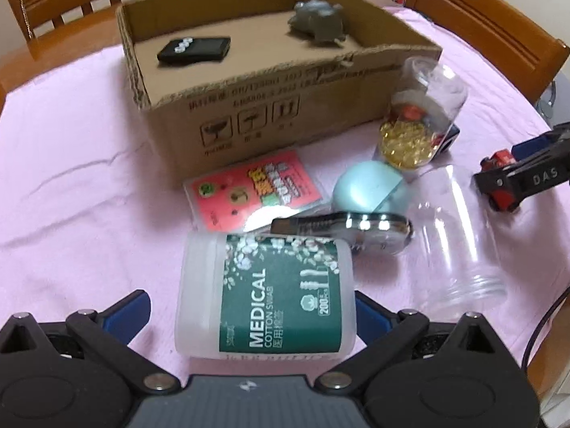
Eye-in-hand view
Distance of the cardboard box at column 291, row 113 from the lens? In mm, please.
Close to 187mm.

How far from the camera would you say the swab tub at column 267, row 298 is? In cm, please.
Its depth is about 12.7cm.

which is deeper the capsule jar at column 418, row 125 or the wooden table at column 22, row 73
The wooden table.

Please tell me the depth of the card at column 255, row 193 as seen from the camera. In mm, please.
I'd estimate 192mm.

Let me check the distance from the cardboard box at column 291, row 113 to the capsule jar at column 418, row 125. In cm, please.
Roughly 8.3cm in a straight line.

